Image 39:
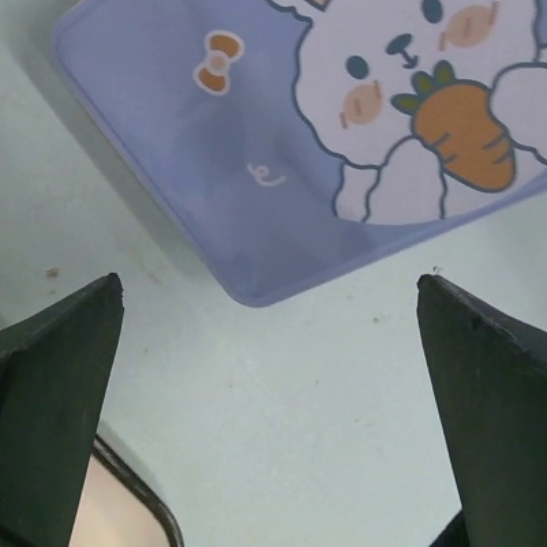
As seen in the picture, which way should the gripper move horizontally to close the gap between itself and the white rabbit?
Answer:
right
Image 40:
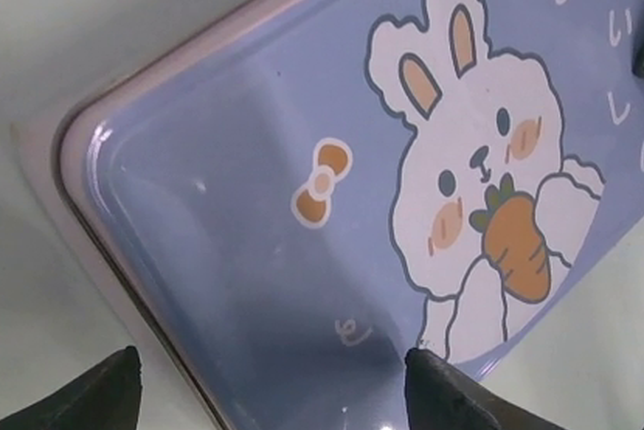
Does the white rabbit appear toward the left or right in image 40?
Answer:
right
